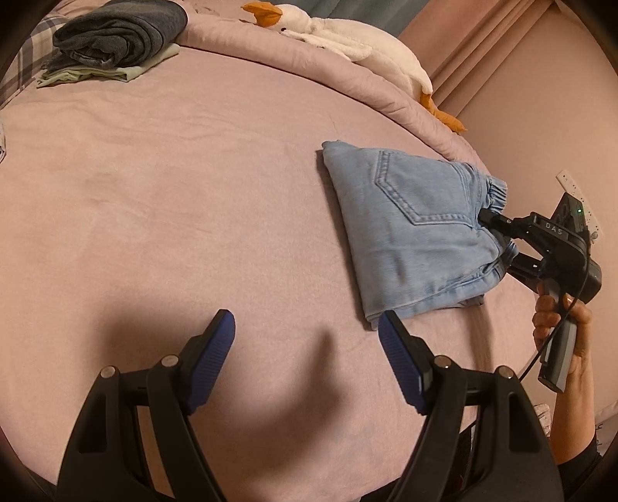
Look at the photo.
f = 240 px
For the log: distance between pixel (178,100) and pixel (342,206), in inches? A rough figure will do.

10 in

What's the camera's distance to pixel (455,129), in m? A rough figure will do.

0.73 m

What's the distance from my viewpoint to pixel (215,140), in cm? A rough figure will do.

21 cm

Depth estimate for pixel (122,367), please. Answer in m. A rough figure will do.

0.09 m

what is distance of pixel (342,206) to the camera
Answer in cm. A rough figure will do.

22 cm

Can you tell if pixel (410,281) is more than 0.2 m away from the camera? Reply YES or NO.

NO

